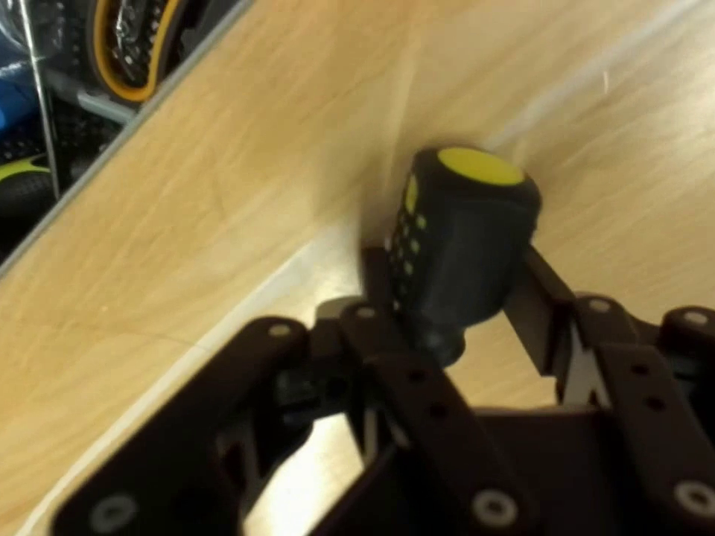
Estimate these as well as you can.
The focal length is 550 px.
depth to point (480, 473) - 7.2cm
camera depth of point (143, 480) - 7.9cm
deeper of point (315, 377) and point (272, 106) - Point (272, 106)
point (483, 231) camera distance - 13.0cm
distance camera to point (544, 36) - 13.3cm
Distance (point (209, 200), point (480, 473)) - 10.5cm
